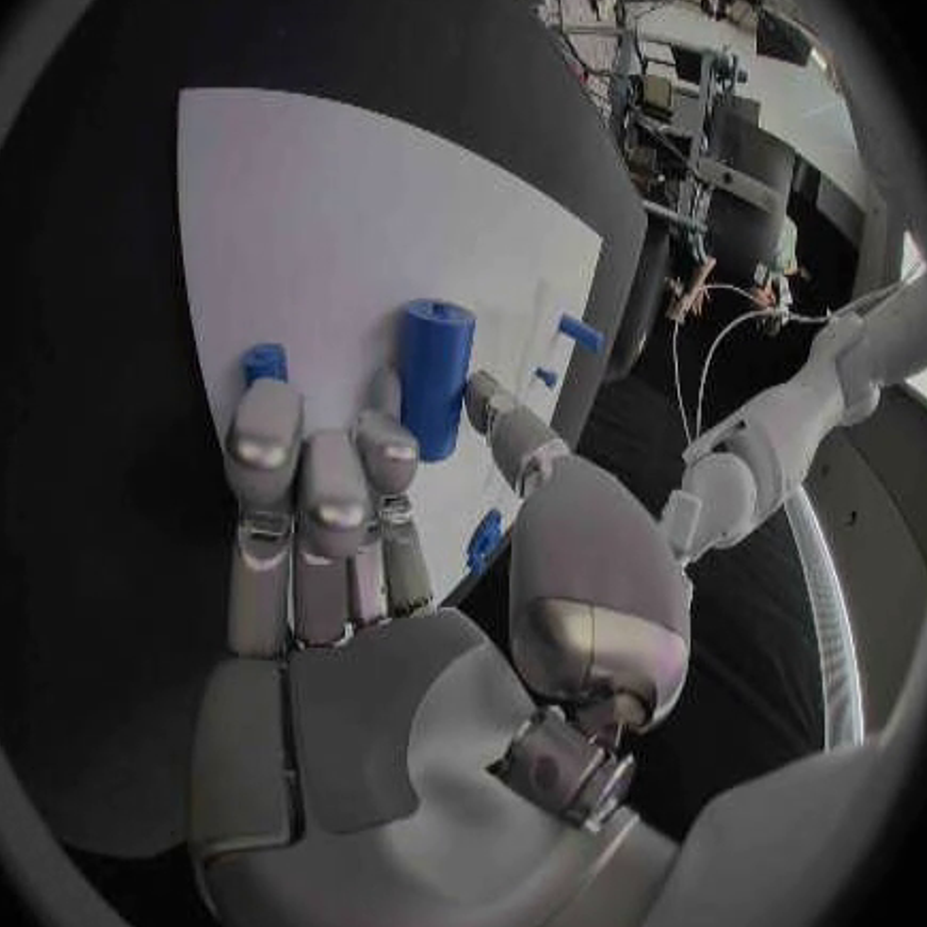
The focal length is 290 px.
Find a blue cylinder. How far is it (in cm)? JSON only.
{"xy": [433, 335], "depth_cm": 11.9}
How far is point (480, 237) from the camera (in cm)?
14.2
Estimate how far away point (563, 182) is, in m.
0.18
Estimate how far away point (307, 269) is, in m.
0.09
